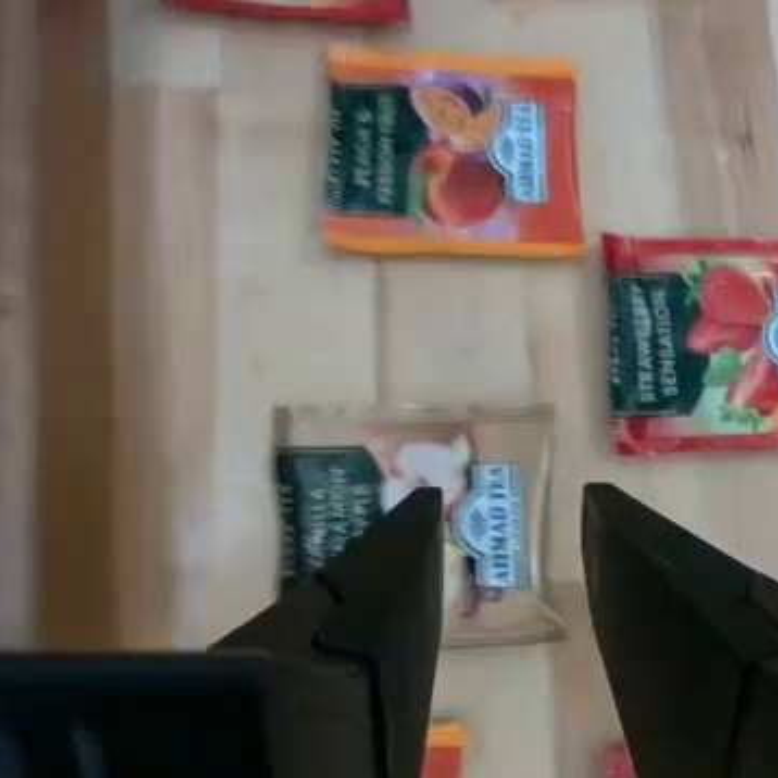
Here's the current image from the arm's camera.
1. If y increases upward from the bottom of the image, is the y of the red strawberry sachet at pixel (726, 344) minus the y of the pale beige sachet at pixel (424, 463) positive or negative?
Positive
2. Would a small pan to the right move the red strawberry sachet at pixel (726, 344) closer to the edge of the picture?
No
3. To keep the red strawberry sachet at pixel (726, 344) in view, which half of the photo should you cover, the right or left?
Left
